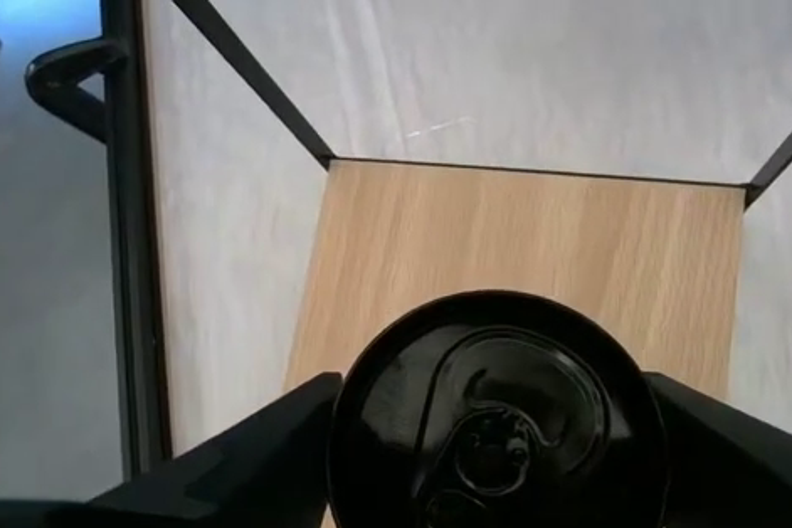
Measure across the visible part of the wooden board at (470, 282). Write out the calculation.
Physical size: about 19.3 cm
Opposite edges: (310, 272), (733, 301)
Size in pixels = sqrt((733 - 310)^2 + (301 - 272)^2) = 424 px
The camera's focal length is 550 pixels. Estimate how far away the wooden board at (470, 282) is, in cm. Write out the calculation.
Distance from the camera = focal length * physical size / size in pixels = 550 * 19.3 / 424 = 25.0 cm
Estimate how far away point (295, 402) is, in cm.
9.0
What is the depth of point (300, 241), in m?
0.33
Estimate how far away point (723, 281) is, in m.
0.23
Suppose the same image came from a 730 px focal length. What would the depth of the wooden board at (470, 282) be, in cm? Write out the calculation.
Distance from the camera = focal length * physical size / size in pixels = 730 * 19.3 / 424 = 33.2 cm
